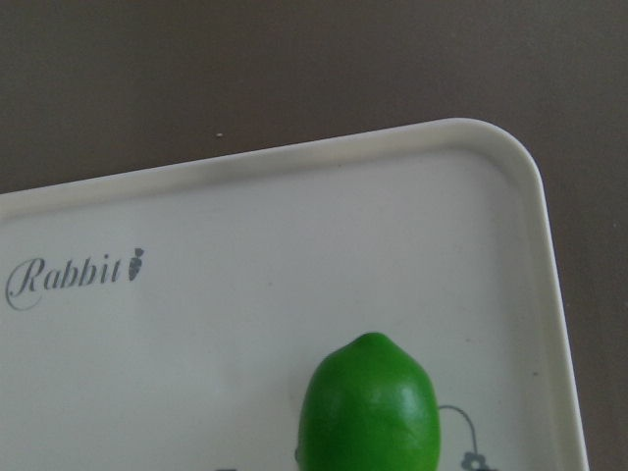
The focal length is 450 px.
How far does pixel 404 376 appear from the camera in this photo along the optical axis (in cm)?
17.4

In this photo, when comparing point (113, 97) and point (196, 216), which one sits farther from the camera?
point (113, 97)

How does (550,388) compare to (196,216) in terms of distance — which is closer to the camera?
(550,388)

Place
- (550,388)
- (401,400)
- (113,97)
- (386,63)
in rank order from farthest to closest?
(113,97) → (386,63) → (550,388) → (401,400)

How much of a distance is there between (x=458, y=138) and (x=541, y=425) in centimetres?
12.6

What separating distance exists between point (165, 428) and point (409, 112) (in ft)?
0.636

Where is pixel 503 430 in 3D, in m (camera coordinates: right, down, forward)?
(0.079, 0.082, 0.189)

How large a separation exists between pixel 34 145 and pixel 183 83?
0.098 m

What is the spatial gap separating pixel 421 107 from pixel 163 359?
6.96 inches

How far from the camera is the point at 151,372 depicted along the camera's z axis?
0.229m

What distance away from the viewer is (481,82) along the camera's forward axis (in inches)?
8.20

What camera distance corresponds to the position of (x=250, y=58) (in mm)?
237

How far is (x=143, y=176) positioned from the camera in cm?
23.6

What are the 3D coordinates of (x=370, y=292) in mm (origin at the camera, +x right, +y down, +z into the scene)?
(25, 27, 208)

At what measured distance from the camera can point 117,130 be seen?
0.251m

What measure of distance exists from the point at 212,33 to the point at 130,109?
0.201 ft

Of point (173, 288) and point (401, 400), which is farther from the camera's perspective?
point (173, 288)

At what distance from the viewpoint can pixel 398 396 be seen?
6.54 inches

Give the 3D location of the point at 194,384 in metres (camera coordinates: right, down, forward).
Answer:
(-0.059, 0.074, 0.223)

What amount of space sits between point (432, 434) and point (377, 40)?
0.178 metres

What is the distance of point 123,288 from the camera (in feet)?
0.781

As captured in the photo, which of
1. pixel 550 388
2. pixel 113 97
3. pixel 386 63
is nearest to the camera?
pixel 550 388

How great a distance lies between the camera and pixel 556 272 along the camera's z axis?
0.632ft
